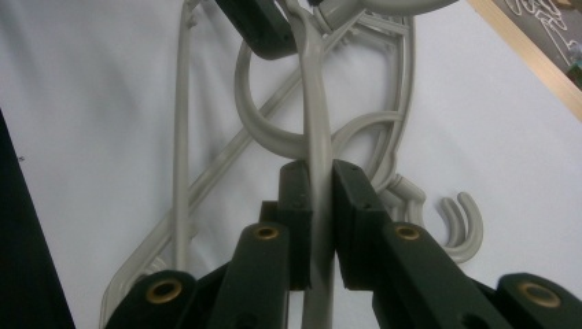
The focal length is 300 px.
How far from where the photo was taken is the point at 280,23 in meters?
0.119

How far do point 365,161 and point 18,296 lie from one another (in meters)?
0.238

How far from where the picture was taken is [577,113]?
14.28 inches

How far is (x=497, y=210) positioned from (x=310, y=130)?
9.30 inches

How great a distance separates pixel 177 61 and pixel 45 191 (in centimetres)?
13.3

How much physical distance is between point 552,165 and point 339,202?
32.5cm

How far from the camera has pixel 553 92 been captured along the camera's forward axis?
1.145ft

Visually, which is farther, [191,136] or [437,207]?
[437,207]

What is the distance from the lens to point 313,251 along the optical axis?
8.8 centimetres

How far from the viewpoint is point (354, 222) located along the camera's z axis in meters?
0.074

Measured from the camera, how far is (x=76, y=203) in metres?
0.186

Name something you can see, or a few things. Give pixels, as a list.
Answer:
- top hanger [312, 103]

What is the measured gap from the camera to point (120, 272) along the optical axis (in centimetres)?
17.5

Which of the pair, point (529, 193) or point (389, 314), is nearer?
point (389, 314)

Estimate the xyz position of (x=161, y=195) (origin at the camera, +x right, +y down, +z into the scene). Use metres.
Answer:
(-0.087, 0.021, 0.199)

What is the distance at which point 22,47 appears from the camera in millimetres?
220

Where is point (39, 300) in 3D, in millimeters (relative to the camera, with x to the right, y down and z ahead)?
(-138, 75, 162)

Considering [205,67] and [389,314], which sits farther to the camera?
[205,67]
